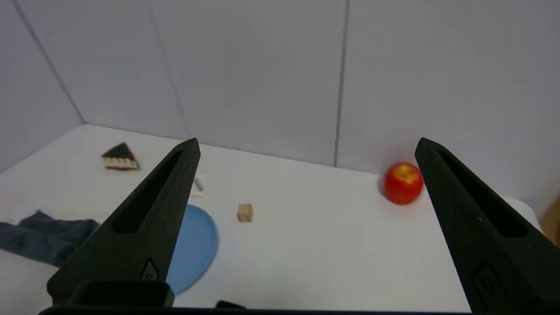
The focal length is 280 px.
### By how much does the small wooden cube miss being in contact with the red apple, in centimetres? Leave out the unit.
27.0

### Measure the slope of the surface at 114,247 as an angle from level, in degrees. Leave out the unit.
7

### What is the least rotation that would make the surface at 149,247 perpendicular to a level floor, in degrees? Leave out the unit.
2

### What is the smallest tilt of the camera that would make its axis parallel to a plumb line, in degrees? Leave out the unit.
52

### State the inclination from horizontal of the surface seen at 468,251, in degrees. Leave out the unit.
88

